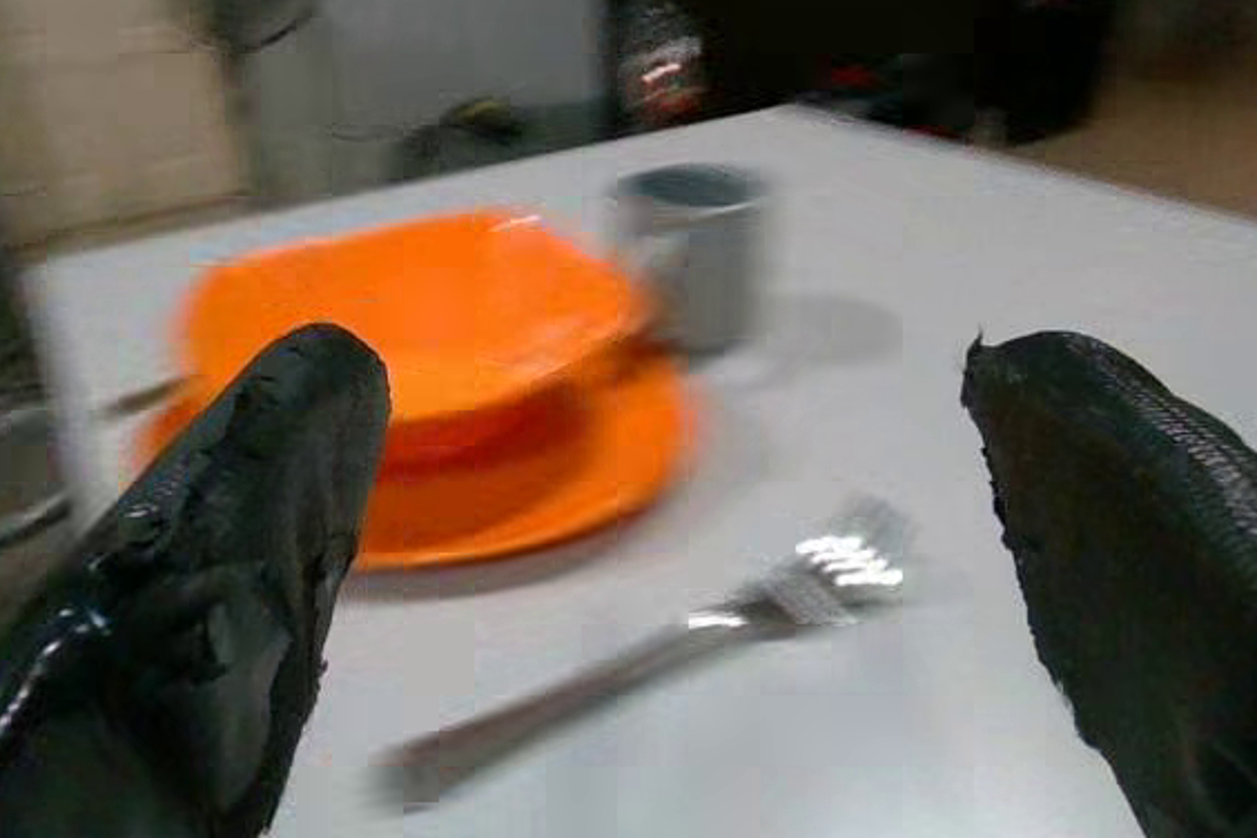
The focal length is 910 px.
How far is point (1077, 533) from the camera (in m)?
0.08
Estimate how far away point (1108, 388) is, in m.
0.08
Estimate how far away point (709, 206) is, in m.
0.50
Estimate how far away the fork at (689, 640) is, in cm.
32.5
